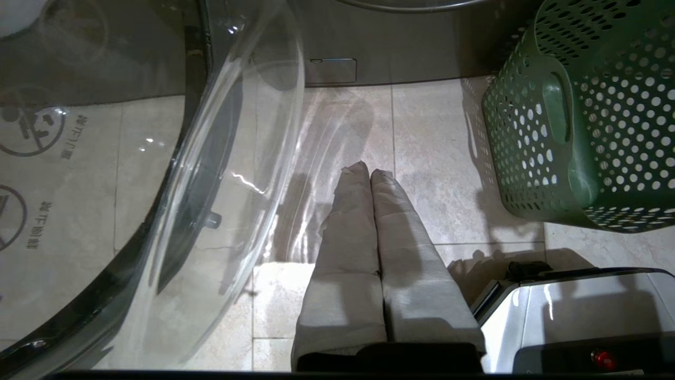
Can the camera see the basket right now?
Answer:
yes
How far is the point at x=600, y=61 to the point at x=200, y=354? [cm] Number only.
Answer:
105
